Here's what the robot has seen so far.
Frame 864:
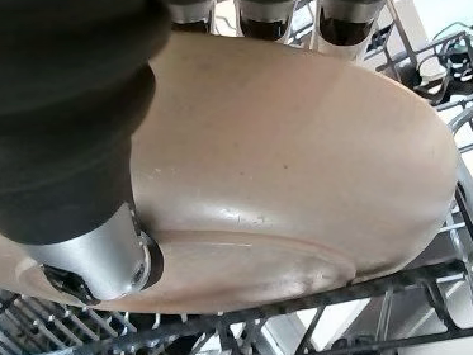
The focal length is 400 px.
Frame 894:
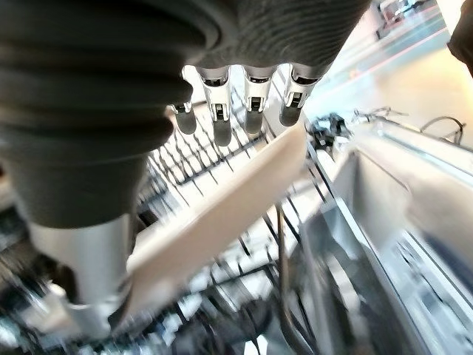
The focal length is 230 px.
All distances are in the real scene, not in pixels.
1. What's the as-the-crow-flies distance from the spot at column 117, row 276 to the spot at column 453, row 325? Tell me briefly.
roughly 21.9 cm
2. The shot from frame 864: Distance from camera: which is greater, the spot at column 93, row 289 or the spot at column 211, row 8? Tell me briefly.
The spot at column 211, row 8 is further.
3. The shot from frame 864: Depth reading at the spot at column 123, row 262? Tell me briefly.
9.1 cm.
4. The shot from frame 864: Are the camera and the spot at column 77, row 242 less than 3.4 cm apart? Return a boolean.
False
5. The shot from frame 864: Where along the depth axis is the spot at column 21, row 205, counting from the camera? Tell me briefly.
It's 6.6 cm away.
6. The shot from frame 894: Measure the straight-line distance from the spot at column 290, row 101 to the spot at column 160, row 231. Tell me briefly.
It comes to 12.4 cm.
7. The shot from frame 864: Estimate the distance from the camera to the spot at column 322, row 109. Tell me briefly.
Approximately 10.5 cm.
